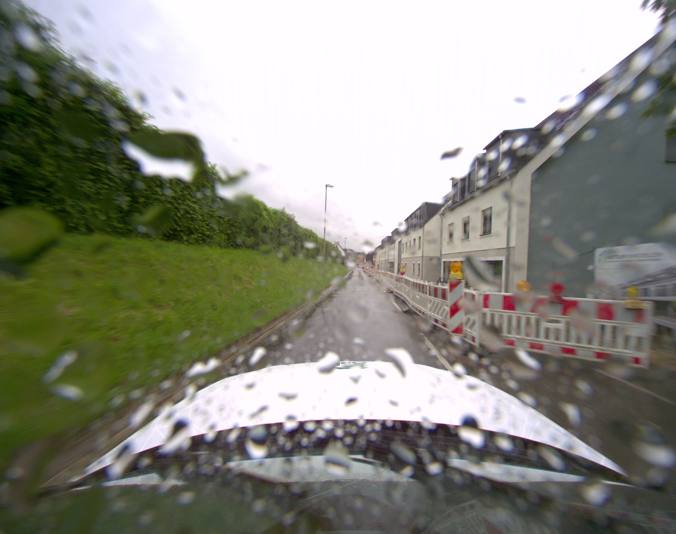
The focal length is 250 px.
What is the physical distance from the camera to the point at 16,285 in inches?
125

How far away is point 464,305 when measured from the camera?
14.3ft

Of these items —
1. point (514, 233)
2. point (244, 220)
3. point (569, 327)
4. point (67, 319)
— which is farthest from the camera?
point (244, 220)

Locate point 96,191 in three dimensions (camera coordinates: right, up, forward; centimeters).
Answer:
(-604, 179, 620)

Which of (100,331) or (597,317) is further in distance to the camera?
(597,317)

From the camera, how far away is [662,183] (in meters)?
10.5

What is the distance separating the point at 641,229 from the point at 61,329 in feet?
58.0

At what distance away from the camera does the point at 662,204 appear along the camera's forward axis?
10619 mm

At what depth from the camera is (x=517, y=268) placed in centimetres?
1057

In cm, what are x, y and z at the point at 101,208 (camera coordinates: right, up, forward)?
(-579, 136, 608)

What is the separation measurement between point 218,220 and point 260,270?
128 inches

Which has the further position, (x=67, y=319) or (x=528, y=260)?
(x=528, y=260)

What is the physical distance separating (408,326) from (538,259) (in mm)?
8445

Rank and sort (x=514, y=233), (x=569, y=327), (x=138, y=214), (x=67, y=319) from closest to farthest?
1. (x=67, y=319)
2. (x=569, y=327)
3. (x=138, y=214)
4. (x=514, y=233)

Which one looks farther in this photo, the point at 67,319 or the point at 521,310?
the point at 521,310

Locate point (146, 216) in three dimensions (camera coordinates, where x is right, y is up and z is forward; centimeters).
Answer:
(-594, 146, 765)

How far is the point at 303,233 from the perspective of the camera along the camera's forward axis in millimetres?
27410

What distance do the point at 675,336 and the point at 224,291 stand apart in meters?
9.35

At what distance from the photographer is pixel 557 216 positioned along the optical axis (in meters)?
10.8

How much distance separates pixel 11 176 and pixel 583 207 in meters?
17.4

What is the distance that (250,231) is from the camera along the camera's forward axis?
14.2 m

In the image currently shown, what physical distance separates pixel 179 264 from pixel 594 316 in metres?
7.99

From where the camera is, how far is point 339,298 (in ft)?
38.6
